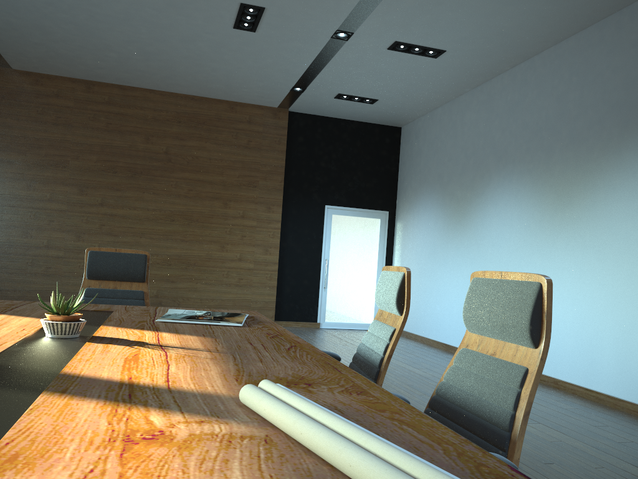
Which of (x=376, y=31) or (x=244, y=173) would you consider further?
(x=244, y=173)

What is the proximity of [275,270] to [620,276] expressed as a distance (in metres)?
5.57

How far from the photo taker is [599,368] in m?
5.20

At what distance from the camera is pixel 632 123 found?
501 cm

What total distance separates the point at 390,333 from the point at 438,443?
132 centimetres

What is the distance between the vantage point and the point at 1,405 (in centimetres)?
106

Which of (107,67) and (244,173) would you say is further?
(244,173)

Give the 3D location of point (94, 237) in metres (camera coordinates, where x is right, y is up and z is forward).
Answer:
(-3.49, 0.43, 8.59)

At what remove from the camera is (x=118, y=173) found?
866 cm

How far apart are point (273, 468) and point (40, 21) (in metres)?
7.17

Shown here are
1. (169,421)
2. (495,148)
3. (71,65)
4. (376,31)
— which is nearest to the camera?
(169,421)

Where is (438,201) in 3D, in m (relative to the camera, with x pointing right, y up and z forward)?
(1.84, 0.98, 8.51)

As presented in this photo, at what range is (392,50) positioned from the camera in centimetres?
659

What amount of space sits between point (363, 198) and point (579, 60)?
4.67 meters

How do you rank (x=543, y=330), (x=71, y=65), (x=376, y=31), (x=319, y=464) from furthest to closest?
(x=71, y=65) → (x=376, y=31) → (x=543, y=330) → (x=319, y=464)

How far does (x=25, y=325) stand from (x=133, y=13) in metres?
5.02

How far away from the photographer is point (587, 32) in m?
5.64

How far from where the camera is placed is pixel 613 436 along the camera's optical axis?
4031 mm

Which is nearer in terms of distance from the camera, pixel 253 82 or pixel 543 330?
pixel 543 330

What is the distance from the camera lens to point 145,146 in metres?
8.76

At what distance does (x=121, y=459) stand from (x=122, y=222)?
27.6ft

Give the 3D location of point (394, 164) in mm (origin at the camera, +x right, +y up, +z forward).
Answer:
(1365, 1828, 10033)

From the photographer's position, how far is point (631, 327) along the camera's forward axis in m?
4.88
